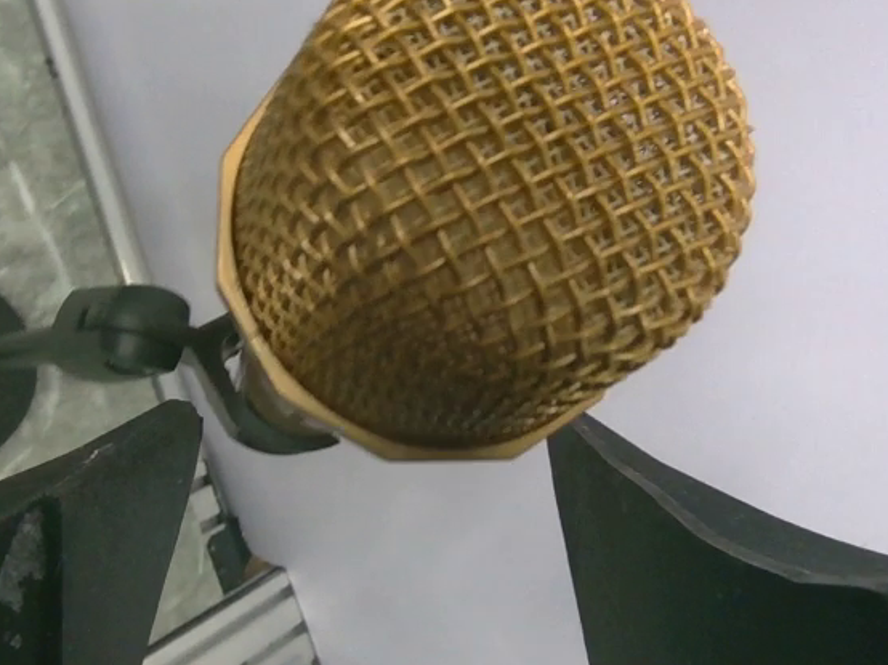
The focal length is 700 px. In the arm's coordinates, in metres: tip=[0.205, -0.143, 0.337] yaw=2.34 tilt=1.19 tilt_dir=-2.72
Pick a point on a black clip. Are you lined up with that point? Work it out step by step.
Black clip: pixel (241, 396)
Going straight down, the gripper lands at: (284, 413)
Offset right in the image: about -0.013 m
Offset up in the image: about 0.003 m
Image right, in the arm's axes = (cos(yaw), sin(yaw)) = (cos(2.34), sin(2.34)) = (-0.696, 0.718)
Image up, in the arm's axes = (-sin(yaw), cos(yaw)) = (-0.718, -0.696)
Move = offset right * image right + offset up * image up = -0.013 * (-0.696, 0.718) + 0.003 * (-0.718, -0.696) = (0.007, -0.011) m
New position = tip + move = (0.205, -0.143) + (0.007, -0.011) = (0.212, -0.154) m
Length of the move = sqrt(0.007^2 + (-0.011)^2) = 0.013 m
Lined up (within 0.02 m)? 0.013 < 0.02, so yes
